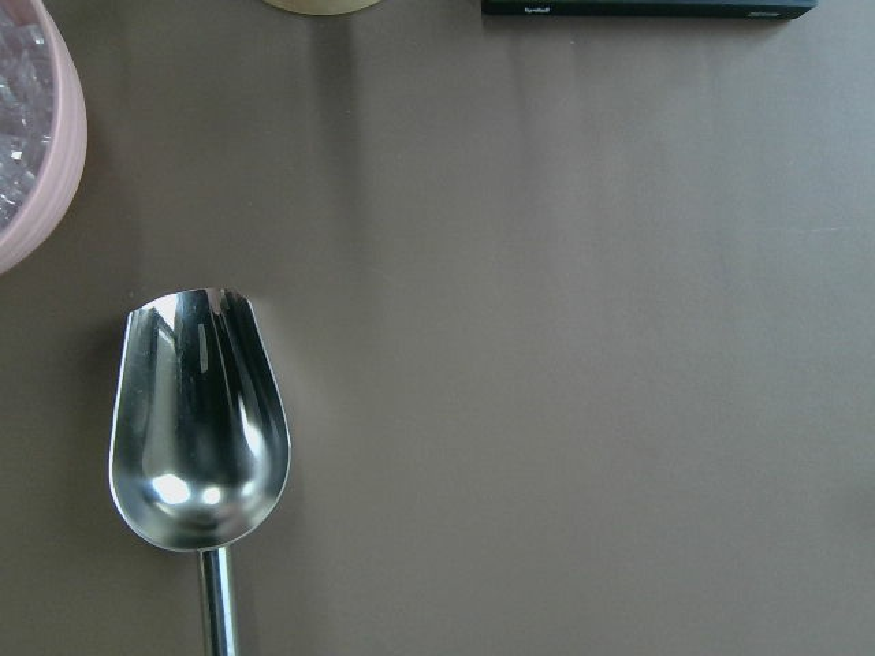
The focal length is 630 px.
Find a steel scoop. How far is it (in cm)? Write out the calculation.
Position in the image: (201, 447)
Endpoints: (110, 461), (285, 479)
Span in the image = sqrt((285 - 110)^2 + (479 - 461)^2) = 176 px
Actual span: about 9.4 cm
Depth = focal length * actual span / span in the image = 630 * 9.4 / 176 = 33.6 cm
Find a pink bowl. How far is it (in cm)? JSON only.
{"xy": [44, 208], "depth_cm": 29.7}
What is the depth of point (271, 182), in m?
0.384
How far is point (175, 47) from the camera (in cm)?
38.1
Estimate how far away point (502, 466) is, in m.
0.391
